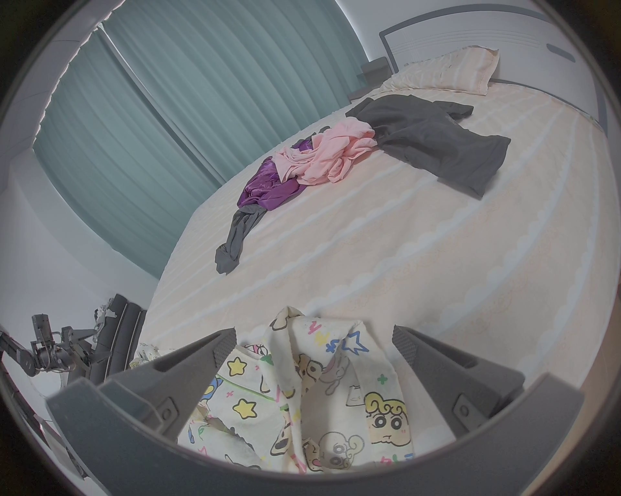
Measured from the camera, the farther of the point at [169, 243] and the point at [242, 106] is the point at [169, 243].
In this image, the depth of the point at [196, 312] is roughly 11.6 inches.
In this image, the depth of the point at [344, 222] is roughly 9.4 inches.
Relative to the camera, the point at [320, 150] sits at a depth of 12.3 inches.
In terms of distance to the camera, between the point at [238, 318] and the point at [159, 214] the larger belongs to the point at [159, 214].
